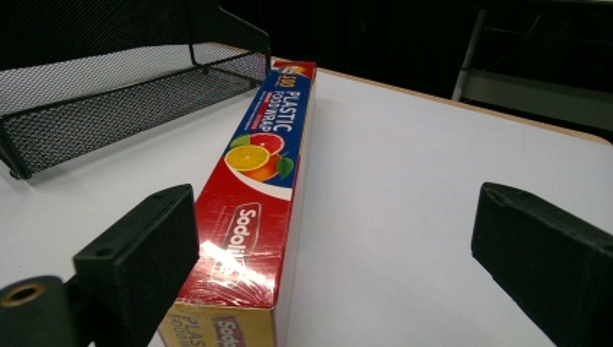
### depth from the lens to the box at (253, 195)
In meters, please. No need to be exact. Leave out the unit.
0.17

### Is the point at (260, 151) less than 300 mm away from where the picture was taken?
yes

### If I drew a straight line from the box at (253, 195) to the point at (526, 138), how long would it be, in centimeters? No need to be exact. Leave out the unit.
35

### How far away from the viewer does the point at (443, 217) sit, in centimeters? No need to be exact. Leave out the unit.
25

